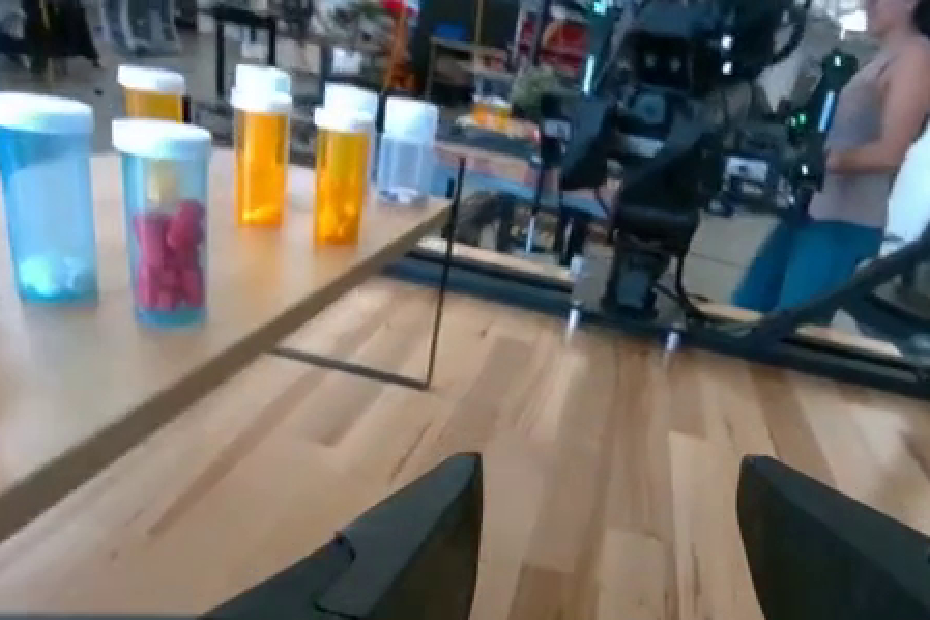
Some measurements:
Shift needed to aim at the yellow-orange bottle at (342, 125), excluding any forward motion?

11.5 cm left, 5.6 cm up

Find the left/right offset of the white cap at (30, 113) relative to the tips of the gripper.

17.1 cm left

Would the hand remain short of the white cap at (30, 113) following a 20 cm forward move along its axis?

no

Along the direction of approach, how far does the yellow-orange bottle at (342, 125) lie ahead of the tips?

approximately 24.2 cm

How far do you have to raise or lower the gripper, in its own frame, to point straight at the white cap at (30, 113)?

6.0 cm up

